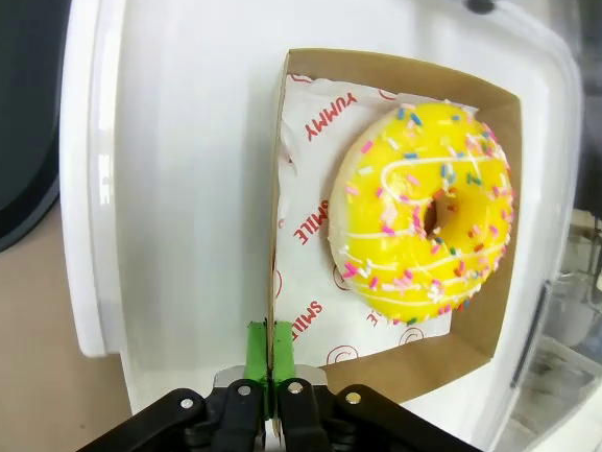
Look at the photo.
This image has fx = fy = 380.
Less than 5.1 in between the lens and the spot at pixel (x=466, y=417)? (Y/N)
N

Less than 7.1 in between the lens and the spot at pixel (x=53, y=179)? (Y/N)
Y

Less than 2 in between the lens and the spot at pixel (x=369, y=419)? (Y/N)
N

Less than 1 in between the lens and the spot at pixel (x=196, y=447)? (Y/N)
N

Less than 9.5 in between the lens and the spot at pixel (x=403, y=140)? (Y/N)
Y

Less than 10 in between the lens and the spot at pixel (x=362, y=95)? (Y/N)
Y

